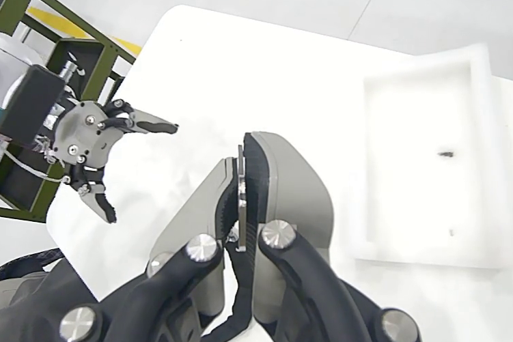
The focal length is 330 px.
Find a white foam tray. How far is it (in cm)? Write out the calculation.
Position in the image: (427, 206)
Endpoints: (430, 264), (444, 52)
Size in pixels = √((444 − 430)² + (264 − 52)²) = 212 px
True size ≈ 25.2 cm
Distance from the camera = focal length × true size ÷ size in pixels = 330 × 25.2 ÷ 212 = 39.2 cm
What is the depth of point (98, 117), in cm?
37.6
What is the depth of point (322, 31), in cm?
126.4
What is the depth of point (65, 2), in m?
2.366
